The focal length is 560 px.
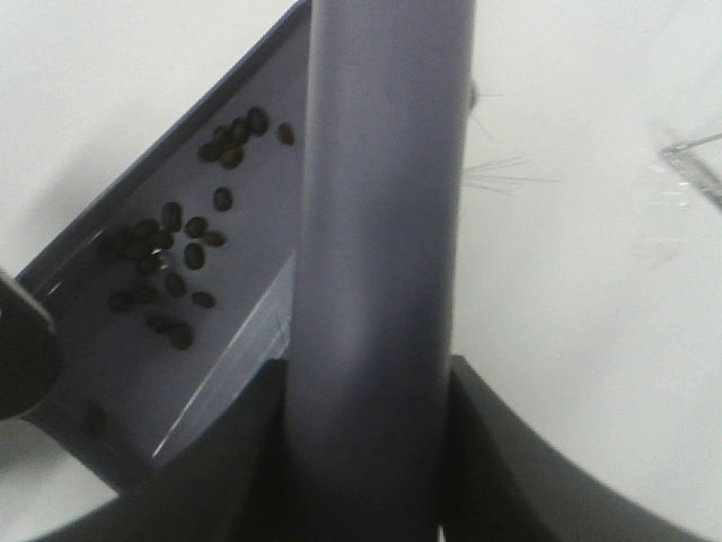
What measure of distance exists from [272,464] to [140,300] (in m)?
0.165

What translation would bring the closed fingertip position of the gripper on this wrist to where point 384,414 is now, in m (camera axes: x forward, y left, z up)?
(-0.027, -0.004, 0.004)

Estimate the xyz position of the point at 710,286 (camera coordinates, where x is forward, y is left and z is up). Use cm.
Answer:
(28.6, -17.5, -1.8)

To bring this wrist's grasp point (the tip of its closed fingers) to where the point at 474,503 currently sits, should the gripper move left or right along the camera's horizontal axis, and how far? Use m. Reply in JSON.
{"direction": "right", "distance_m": 0.018}

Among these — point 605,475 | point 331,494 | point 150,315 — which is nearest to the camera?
point 331,494

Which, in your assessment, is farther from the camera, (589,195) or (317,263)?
(589,195)

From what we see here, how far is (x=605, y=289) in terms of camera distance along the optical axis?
0.910ft

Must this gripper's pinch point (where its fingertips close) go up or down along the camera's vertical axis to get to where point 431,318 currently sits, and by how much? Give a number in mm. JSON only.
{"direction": "up", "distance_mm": 20}

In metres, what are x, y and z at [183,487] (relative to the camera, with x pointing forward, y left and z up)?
(0.072, 0.023, -0.030)

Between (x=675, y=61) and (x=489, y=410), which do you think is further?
(x=675, y=61)

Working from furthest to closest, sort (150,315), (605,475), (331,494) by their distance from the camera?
(605,475)
(150,315)
(331,494)

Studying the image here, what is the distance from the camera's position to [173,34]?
248mm

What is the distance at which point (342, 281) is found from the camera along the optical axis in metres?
0.095

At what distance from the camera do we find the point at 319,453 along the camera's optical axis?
3.72 inches

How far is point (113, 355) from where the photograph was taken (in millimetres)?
238

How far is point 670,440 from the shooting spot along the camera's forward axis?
11.04 inches

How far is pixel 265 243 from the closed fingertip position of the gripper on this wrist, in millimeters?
141

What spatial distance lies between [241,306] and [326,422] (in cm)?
16.1

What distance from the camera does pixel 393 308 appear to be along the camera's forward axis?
94mm

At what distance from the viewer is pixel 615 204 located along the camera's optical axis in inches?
10.98

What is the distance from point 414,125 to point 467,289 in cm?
18.1

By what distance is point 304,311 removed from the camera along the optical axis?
0.099 m

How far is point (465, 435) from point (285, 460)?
3.1cm

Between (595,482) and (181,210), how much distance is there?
207mm

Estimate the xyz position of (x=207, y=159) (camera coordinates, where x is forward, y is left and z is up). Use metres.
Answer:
(0.247, 0.067, 0.040)

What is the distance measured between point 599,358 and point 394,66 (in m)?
0.228
